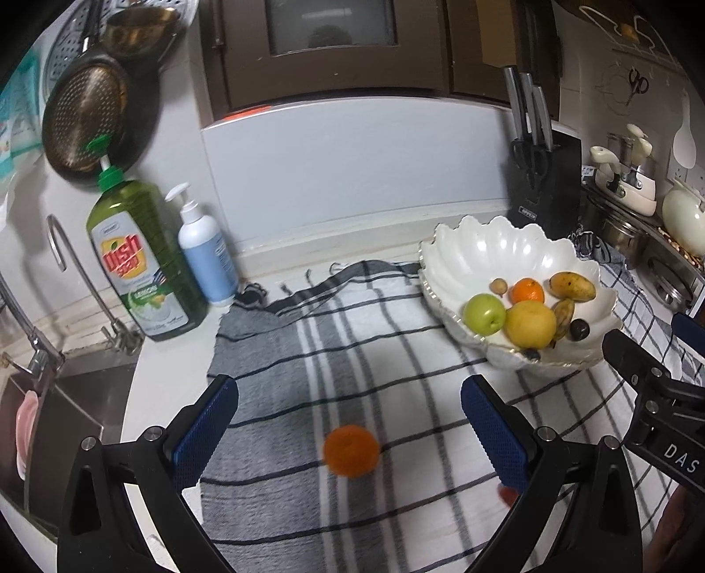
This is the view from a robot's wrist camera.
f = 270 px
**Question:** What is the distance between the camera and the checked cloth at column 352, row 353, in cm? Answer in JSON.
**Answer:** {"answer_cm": 29.8}

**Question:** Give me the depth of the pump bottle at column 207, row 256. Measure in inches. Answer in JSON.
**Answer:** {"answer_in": 12.5}

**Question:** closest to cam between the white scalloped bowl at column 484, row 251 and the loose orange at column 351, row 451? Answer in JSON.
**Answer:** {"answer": "loose orange"}

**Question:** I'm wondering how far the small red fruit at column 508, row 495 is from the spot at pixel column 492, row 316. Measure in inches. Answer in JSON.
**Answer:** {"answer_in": 7.2}

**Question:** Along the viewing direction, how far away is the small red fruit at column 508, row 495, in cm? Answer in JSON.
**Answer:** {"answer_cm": 15.2}

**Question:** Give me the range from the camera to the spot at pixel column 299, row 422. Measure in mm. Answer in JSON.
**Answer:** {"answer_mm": 240}

